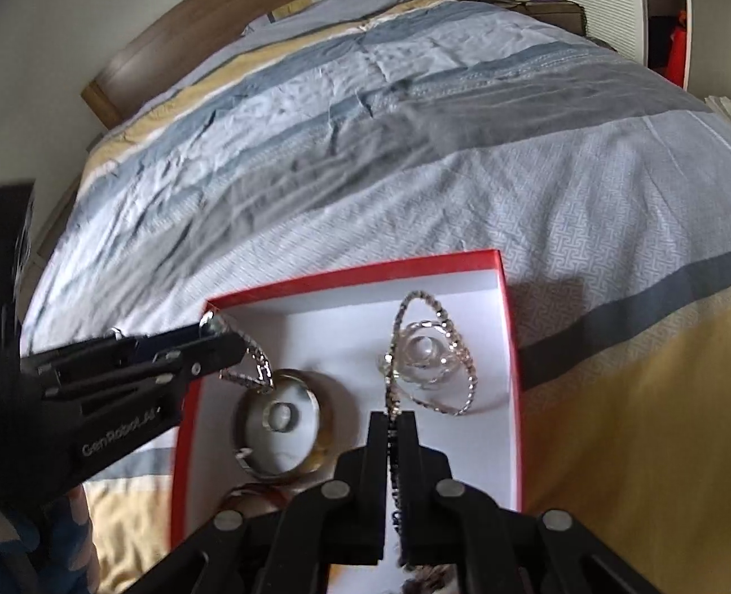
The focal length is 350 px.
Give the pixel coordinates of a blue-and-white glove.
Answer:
(14, 560)

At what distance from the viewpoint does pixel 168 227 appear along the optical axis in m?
0.460

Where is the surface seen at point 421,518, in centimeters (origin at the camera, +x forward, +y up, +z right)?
(6.7, -5.0, 1.2)

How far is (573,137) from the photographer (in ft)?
0.823

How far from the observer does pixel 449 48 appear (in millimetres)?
495

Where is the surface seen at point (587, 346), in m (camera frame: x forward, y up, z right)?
(0.155, -0.024, 0.118)

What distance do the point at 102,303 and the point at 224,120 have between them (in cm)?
50.2

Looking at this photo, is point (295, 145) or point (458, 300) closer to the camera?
point (458, 300)

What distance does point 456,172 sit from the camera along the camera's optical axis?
0.266m

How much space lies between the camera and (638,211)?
0.182m

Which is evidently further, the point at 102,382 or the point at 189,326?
the point at 189,326

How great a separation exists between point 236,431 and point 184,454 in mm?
42

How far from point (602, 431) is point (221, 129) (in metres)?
0.803

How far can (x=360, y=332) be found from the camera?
8.64 inches

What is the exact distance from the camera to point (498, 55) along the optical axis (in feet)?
1.372

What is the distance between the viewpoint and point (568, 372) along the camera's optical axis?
155mm

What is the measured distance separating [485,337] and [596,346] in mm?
64

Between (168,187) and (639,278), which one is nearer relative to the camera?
(639,278)
